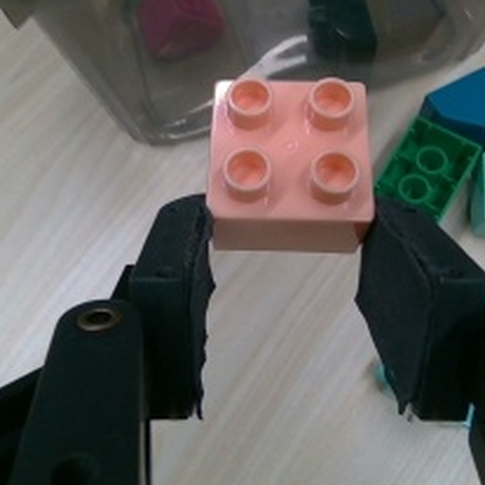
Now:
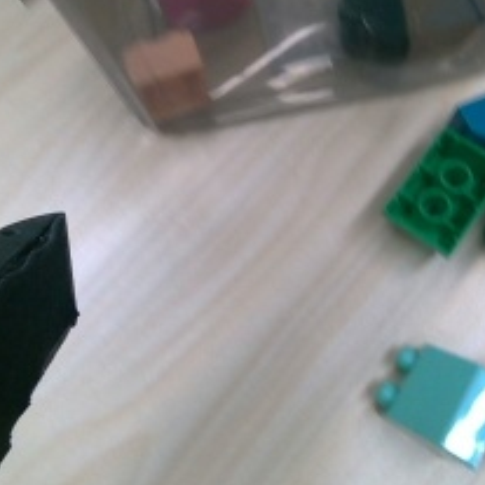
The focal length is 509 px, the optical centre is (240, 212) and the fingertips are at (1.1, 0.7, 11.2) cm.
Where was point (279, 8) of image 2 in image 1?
[254, 22]
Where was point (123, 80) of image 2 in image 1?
[113, 98]
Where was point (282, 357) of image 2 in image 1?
[284, 345]
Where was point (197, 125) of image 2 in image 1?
[186, 136]
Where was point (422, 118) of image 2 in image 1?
[398, 109]
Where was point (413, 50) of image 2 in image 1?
[382, 49]
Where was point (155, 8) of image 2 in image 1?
[138, 33]
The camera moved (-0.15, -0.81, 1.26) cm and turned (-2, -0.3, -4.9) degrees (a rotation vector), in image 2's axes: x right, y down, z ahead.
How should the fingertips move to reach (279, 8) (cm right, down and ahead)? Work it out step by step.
Same point in image 1: (254, 22)
Lens distortion: small
Without the rotation = (254, 22) rotated by (2, 0.3, 4.9) degrees = (274, 3)
Parallax in x = 274 − 279 = -5 px, too small to triangulate
Estimated depth ≈ 16.8 cm
Right of the camera = (x − centre x) × depth ÷ focal length = (279 − 240) × 16.8 ÷ 509 = 1.3 cm
Down from the camera = (y − centre y) × depth ÷ focal length = (8 − 212) × 16.8 ÷ 509 = -6.7 cm
Offset = (right, down, depth) − fingertips = (1.3, -6.7, 16.8) − (1.1, 0.7, 11.2) = (0.2, -7.4, 5.6) cm
Is that point where the fingertips would close? no
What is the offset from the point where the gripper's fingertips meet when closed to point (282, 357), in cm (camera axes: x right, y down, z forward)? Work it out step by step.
Same point in image 1: (284, 345)
Lens distortion: small
Without the rotation = (284, 345) rotated by (2, 0.3, 4.9) degrees = (276, 330)
Parallax in y = 330 − 357 = -27 px
Pixels from centre = 330 − 212 = 118 px
Depth = (focal length × move down − pixels from centre × move ahead) ÷ parallax = (509 × (-0.81) − 118 × 1.26) ÷ (-27) = (-412.29 − 148.68) ÷ (-27) = -560.97 ÷ (-27) = 20.8 cm
Right of the camera = (x − centre x) × depth ÷ focal length = (282 − 240) × 20.8 ÷ 509 = 1.7 cm
Down from the camera = (y − centre y) × depth ÷ focal length = (357 − 212) × 20.8 ÷ 509 = 5.9 cm
Offset = (right, down, depth) − fingertips = (1.7, 5.9, 20.8) − (1.1, 0.7, 11.2) = (0.6, 5.2, 9.6) cm
Is that point where the fingertips would close? no
